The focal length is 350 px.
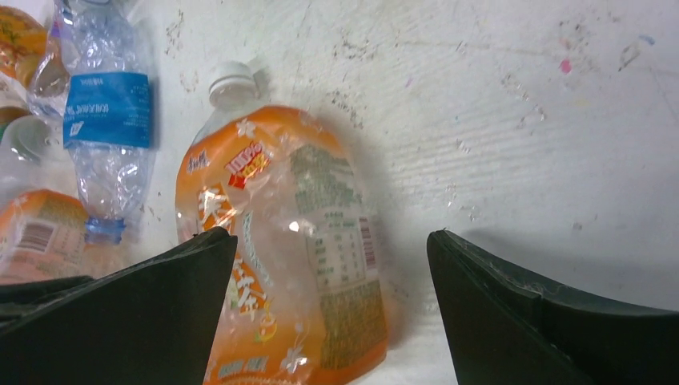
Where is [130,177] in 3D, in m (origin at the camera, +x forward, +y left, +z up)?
(0.311, 0.186, 0.013)

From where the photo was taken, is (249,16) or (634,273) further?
(249,16)

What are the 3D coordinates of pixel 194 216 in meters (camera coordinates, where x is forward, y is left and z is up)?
(0.195, 0.080, -0.014)

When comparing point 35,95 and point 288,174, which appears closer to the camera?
point 288,174

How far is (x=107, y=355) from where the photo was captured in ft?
0.222

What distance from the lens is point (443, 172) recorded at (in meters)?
0.172

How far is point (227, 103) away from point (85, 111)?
0.539 feet

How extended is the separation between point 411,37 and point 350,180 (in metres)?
0.080

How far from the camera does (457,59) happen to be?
0.543 feet

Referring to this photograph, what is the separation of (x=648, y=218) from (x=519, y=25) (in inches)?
3.69

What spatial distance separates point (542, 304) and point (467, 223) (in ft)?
0.323

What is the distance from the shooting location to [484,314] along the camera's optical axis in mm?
95

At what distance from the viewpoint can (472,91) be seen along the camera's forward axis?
0.533 feet

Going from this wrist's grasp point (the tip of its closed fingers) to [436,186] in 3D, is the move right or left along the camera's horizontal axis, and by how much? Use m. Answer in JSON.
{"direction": "right", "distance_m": 0.053}

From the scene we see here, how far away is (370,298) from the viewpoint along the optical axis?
0.162m

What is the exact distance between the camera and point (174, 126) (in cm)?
29.4

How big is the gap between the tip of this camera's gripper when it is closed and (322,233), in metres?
0.010

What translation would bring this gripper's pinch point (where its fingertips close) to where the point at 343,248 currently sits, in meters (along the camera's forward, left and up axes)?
(0.010, -0.006, -0.007)

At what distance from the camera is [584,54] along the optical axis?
13.8 centimetres

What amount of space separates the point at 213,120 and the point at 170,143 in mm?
102

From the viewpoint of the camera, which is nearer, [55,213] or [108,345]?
[108,345]

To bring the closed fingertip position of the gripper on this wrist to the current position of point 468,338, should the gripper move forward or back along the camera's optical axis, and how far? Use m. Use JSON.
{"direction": "back", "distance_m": 0.043}

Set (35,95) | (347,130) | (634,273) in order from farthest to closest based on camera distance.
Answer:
(35,95), (347,130), (634,273)

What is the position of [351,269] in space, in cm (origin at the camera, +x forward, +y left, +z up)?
(15.9, -0.7, -3.5)

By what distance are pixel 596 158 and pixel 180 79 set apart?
0.288m

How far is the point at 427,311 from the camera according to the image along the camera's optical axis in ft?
0.585

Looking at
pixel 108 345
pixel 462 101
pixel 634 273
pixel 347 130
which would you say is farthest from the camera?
pixel 347 130
